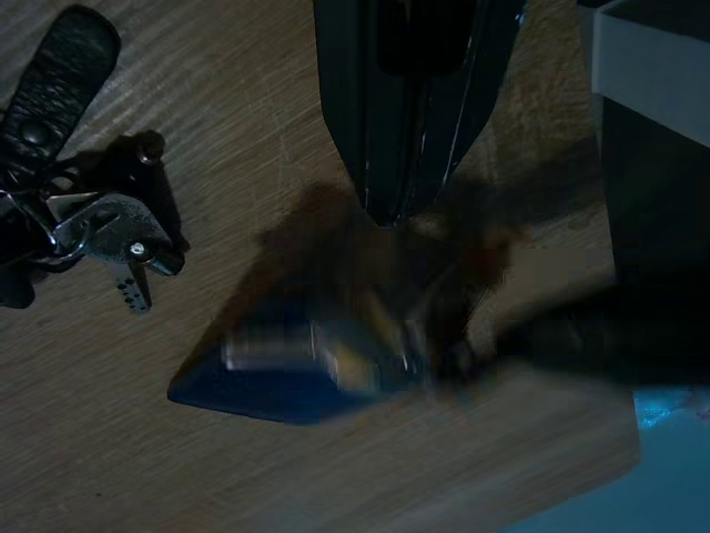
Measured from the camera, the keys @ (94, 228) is 4.8 in away.
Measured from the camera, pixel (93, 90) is 4.5 in away.
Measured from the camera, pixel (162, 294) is 6.1 in away.
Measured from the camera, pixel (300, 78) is 4.9 in away.
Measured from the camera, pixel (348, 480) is 10.1 in away.
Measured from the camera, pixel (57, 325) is 6.0 in away.
